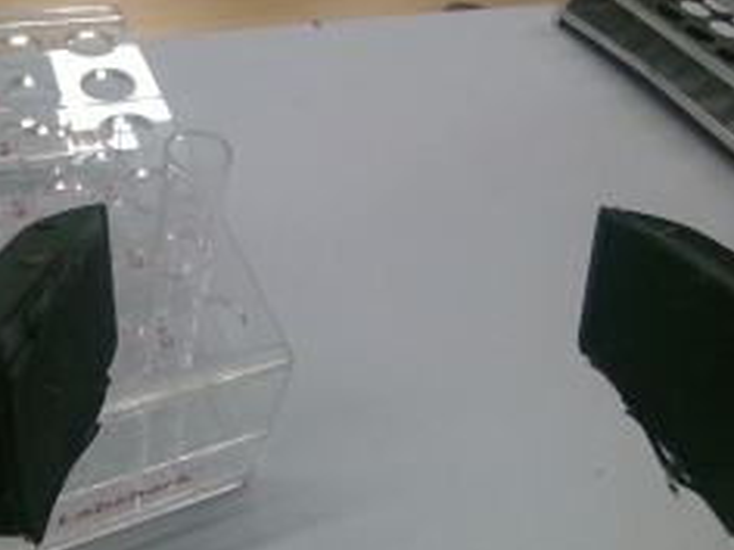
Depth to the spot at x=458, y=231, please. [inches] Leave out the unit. 12.2
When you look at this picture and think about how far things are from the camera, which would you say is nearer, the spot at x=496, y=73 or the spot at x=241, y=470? spot at x=241, y=470
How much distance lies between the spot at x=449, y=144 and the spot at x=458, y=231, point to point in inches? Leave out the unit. 2.5
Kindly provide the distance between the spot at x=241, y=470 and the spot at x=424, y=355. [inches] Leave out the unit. 3.5
